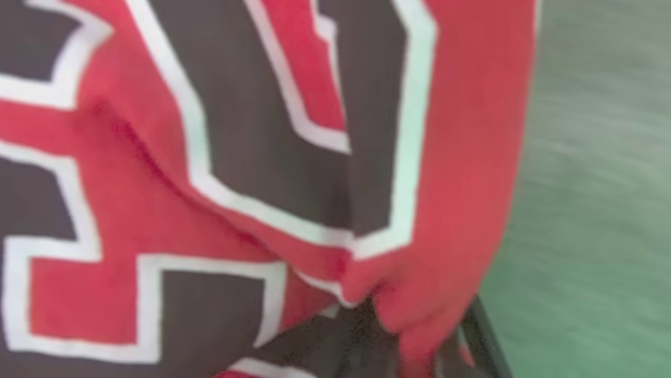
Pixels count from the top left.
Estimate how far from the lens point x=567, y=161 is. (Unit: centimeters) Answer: 10.0 cm.
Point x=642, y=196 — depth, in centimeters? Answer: 9.8 cm.
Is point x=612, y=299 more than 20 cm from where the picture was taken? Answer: Nope.
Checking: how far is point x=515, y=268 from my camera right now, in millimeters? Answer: 103 mm.
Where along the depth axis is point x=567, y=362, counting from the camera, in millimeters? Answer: 101 mm.
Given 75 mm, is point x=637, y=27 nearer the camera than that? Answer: Nope.
